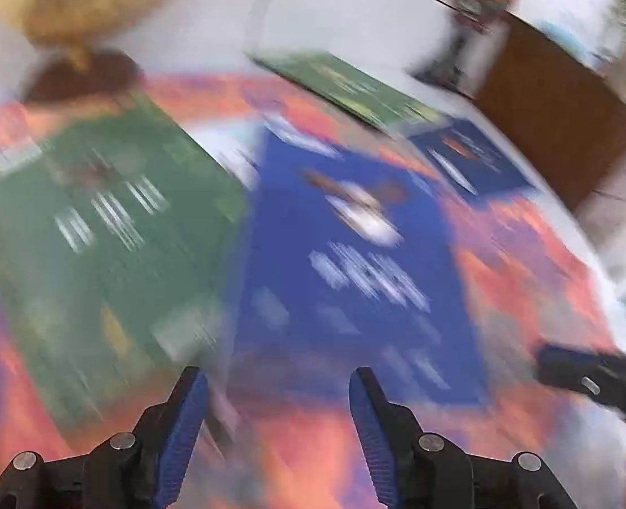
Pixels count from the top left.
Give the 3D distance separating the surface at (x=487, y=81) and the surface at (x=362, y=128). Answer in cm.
52.5 centimetres
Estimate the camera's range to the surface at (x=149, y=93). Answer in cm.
28.7 centimetres
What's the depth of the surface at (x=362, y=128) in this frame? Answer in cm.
34.9 centimetres
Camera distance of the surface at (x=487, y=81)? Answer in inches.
25.3 inches
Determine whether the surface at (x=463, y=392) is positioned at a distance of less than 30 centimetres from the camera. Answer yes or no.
yes
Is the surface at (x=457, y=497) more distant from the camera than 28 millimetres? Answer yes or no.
yes
